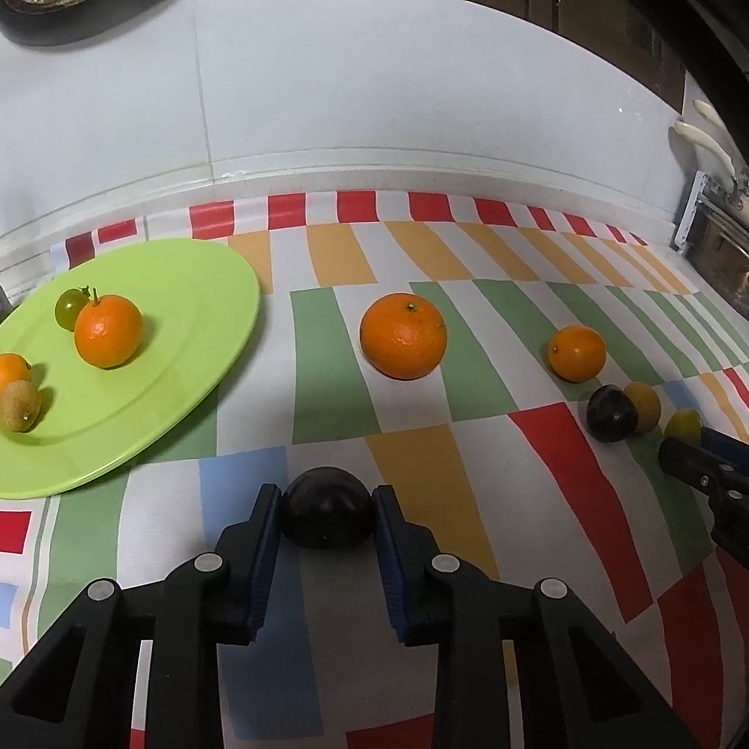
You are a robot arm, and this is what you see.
### To get the dark plum at 325,513 sharp after focusing on the large orange at 403,335, would the focus have to move closer in?
Yes

### If the arm drove the camera straight at either of the large orange at 403,335 or the dark plum at 325,513 at the same speed, which would leave more time to stop before impact?
The large orange

### In a top-to-bottom list of what's in the photo, would the large orange at 403,335 be placed ahead of the dark plum at 325,513?
Yes

### If you pan a magnifier upward starting at the photo's bottom edge, which of the dark plum at 325,513 or the large orange at 403,335 does it pass over first?
The dark plum

